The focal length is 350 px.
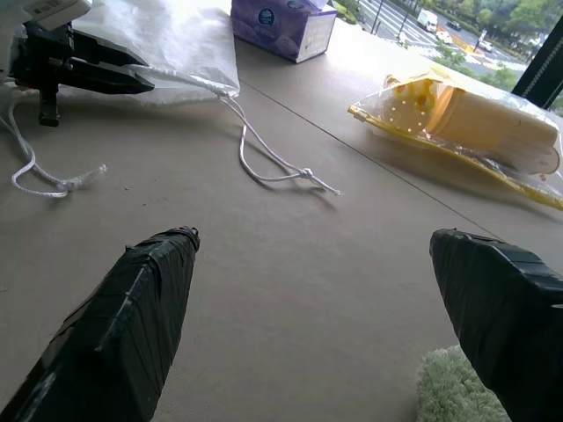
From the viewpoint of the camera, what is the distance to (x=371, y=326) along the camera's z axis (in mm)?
197

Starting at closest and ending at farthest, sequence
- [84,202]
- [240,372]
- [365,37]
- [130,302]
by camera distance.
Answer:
[130,302], [240,372], [84,202], [365,37]

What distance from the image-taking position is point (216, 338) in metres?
0.178

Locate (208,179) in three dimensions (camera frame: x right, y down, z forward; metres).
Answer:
(-0.052, -0.024, 0.274)

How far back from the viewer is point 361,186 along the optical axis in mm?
302

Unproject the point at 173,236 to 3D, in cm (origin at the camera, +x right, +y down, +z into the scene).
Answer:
(-2.7, 0.7, 9.2)

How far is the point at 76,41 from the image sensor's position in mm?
293

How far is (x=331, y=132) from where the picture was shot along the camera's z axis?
367 mm

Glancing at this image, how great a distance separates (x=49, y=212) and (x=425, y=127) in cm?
37.4

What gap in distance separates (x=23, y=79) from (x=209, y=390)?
274mm

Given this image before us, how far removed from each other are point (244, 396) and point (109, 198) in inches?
6.21

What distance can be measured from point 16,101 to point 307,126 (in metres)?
0.264

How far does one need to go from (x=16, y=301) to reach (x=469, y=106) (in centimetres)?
45.0

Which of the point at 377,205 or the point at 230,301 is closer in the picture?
the point at 230,301

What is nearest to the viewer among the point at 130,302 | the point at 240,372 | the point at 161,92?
the point at 130,302

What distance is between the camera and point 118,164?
0.868 ft

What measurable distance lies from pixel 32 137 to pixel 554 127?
518 millimetres

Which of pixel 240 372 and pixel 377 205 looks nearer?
pixel 240 372

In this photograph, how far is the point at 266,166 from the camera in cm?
30.0

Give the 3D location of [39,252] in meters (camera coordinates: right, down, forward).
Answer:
(-0.132, 0.024, 0.194)

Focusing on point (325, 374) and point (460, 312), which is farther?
point (325, 374)

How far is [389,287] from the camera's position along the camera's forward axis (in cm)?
22.1

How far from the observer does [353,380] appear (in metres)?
0.171
